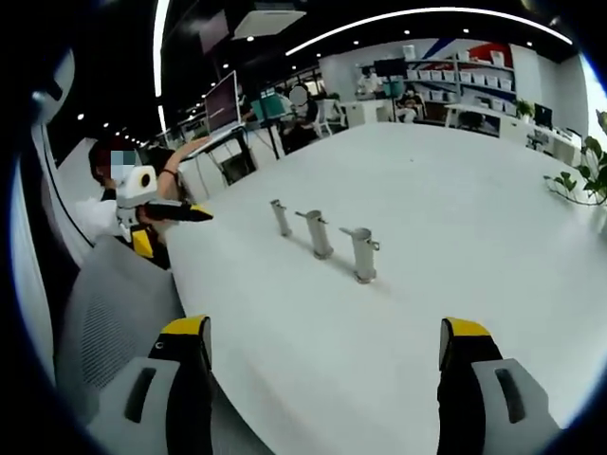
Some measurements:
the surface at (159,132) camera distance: 3.25 meters
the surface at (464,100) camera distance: 2.89 meters
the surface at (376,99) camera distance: 3.46 meters
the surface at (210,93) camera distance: 0.72 meters
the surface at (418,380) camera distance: 0.12 meters
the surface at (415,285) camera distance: 0.20 meters
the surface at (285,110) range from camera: 1.69 meters
